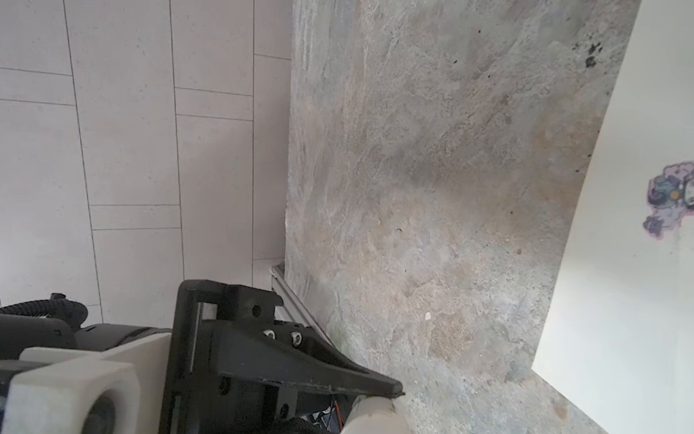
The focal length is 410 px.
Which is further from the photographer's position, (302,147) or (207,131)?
(207,131)

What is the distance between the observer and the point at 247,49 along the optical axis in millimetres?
713

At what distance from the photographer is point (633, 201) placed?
0.656 ft

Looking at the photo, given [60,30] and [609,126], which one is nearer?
[609,126]

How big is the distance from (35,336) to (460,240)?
0.885 ft

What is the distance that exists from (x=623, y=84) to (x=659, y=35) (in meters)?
0.02

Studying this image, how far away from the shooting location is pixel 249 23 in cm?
70.7

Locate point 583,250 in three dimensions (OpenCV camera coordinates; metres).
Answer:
(0.132, 0.019, 0.224)

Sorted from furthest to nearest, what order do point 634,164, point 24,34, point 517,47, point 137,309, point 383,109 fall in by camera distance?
point 137,309
point 24,34
point 383,109
point 517,47
point 634,164

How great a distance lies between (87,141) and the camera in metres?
0.66

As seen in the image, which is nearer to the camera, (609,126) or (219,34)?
(609,126)

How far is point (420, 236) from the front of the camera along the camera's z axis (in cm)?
37.0

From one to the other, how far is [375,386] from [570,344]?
0.14 meters

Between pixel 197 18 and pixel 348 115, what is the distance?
0.34m

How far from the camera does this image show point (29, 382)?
10.8 cm

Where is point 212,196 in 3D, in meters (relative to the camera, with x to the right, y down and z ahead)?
(-0.235, -0.029, 0.742)

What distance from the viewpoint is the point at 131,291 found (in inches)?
28.60

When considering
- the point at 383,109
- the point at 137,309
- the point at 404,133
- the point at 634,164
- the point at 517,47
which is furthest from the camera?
the point at 137,309

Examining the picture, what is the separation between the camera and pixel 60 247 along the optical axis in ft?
2.20

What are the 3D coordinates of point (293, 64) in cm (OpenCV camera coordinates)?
(-8.1, -21.3, 66.5)

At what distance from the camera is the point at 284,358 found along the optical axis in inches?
6.59

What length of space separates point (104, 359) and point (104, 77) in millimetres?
623

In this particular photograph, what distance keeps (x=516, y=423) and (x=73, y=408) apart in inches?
10.39
